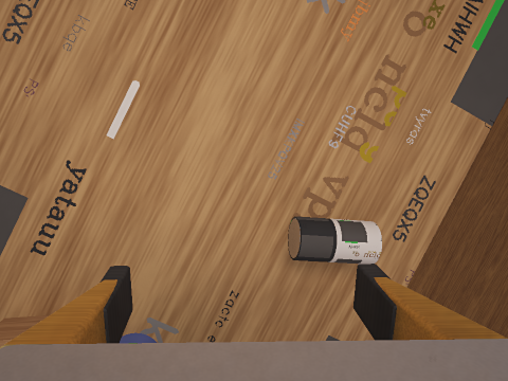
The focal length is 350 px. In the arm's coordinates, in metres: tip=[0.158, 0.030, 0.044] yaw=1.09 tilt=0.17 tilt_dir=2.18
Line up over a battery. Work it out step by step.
Battery: pixel (333, 240)
Where the gripper would land: (218, 225)
Error right in the picture ≈ 0.081 m
Error up in the picture ≈ -0.006 m
Picture right, in the arm's axes = (cos(yaw), sin(yaw)) = (cos(1.09), sin(1.09)) = (0.462, 0.887)
Picture up, in the arm's axes = (-sin(yaw), cos(yaw)) = (-0.887, 0.462)
Move = error right * picture right + error up * picture up = 0.081 * (0.462, 0.887) + (-0.006) * (-0.887, 0.462) = (0.043, 0.069) m
New position = tip + move = (0.158, 0.030) + (0.043, 0.069) = (0.201, 0.099) m
Distance to move = sqrt(0.043^2 + 0.069^2) = 0.081 m
Lined up before the move (within 0.02 m)? 0.081 >= 0.02, so no
